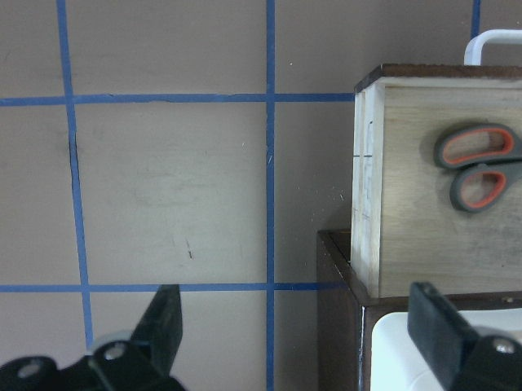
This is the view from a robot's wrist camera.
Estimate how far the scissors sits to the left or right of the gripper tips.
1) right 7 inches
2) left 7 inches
1
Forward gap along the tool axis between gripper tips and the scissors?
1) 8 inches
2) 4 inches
1
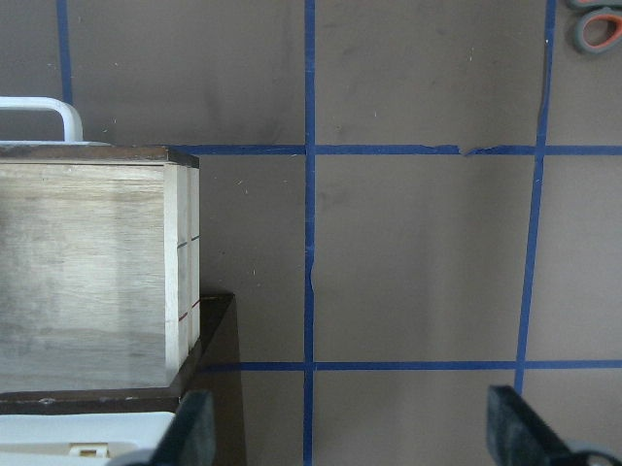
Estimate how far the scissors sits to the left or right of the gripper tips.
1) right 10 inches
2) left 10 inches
1
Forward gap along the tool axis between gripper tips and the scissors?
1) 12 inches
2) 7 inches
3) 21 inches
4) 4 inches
1
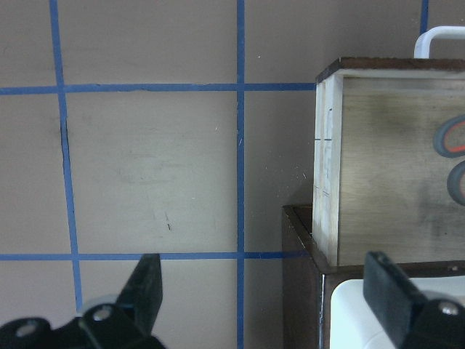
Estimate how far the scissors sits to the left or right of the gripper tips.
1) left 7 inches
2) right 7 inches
2
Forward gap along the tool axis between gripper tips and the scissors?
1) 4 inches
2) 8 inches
2
